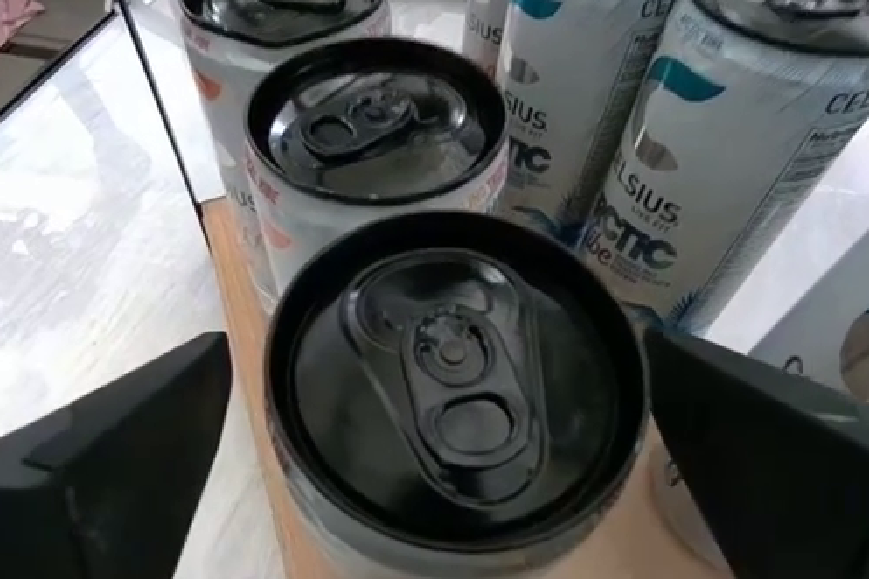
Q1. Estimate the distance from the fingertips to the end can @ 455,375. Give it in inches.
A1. 1.0

